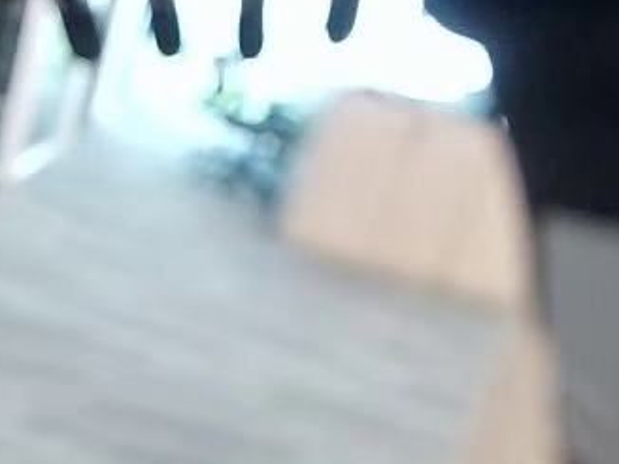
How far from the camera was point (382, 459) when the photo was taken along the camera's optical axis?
55.74 inches

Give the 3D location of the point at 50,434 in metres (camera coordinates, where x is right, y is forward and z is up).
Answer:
(-0.521, 1.099, -0.409)

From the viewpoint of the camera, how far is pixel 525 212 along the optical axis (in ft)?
0.593

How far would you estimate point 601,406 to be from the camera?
0.641ft

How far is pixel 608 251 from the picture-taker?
17.1 cm

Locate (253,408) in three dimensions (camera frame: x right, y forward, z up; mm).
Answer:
(-139, 1429, -437)

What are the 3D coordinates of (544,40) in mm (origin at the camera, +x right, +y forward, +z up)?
(52, 148, 43)

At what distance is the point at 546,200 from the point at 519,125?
22mm

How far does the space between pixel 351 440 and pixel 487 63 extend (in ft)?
4.576

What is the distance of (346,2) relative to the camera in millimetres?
203

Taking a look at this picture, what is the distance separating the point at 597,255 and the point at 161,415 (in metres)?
1.242

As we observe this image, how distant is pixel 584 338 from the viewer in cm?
18.9

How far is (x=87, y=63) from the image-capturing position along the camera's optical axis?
0.615 ft

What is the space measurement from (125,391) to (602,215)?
130.9 centimetres

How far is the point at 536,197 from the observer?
17.3 cm

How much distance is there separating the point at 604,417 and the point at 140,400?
1247mm

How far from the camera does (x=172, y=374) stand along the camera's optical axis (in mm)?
1448
